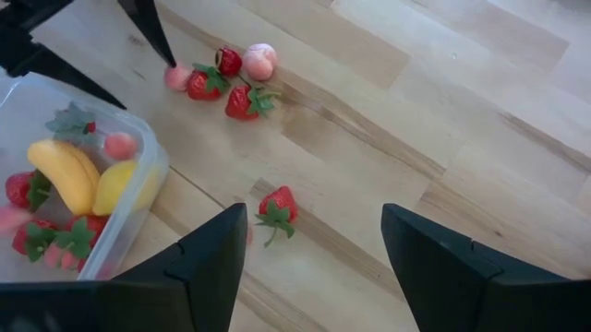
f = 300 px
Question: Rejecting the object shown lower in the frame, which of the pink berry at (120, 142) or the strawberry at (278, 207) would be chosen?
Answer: the pink berry

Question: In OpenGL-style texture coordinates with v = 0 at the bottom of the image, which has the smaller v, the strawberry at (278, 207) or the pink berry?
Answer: the strawberry

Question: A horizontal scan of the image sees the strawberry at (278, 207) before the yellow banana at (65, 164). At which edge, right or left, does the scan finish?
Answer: left

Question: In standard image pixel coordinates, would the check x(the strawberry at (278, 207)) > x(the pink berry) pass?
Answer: yes

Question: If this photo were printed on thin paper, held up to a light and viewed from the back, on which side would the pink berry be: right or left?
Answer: right

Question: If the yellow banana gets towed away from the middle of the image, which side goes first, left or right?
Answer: left

